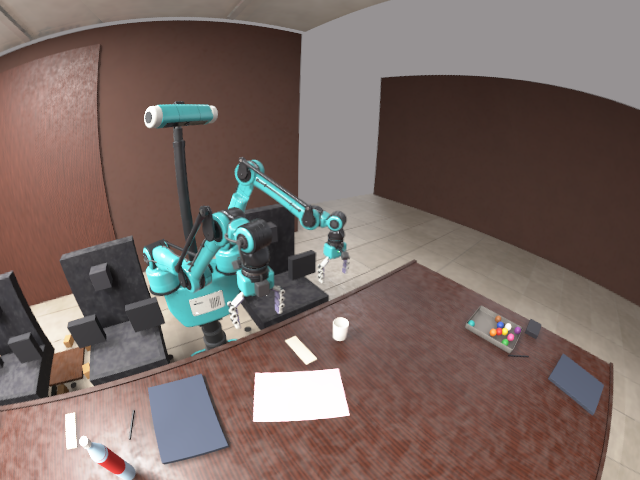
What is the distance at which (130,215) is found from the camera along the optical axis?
262.0cm

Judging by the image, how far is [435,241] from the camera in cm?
417.8

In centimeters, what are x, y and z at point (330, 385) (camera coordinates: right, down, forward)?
(4.3, 59.5, 94.4)

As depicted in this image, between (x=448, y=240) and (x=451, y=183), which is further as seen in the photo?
(x=451, y=183)

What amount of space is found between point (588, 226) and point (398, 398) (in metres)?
4.837

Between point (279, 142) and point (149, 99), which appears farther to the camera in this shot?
point (279, 142)

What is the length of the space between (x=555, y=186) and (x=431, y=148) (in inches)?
111.17

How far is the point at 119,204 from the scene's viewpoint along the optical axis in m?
2.484

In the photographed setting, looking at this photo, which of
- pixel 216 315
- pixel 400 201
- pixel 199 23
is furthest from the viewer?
pixel 400 201

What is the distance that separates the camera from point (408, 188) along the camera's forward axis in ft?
19.537

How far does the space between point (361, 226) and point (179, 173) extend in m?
3.948

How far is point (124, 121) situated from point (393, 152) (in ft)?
18.628

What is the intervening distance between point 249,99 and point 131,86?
5.190ft

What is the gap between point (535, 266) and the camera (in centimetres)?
335.8

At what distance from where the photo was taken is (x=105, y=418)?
606 millimetres

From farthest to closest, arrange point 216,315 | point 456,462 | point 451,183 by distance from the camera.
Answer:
1. point 451,183
2. point 216,315
3. point 456,462

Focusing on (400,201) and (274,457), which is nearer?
(274,457)

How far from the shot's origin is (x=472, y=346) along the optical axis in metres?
1.101

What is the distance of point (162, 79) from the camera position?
7.418ft

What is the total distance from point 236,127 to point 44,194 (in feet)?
8.782

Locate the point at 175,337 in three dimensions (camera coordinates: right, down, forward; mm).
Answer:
(-1333, 900, 2017)

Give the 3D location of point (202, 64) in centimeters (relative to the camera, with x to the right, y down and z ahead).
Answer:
(-146.1, -218.2, 247.2)

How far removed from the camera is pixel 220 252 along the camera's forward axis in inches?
46.67
